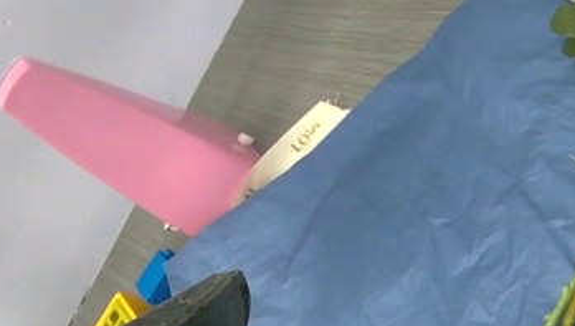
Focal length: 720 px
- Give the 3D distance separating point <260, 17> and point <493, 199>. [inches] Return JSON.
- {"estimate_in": 16.5}
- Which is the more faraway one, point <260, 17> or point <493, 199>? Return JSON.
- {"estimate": "point <260, 17>"}
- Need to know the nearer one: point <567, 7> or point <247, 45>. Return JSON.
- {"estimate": "point <567, 7>"}
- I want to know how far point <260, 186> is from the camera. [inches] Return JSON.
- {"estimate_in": 24.4}
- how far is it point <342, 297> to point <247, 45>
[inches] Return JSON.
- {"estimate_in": 14.5}
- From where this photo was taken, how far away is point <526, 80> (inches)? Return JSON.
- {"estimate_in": 17.9}
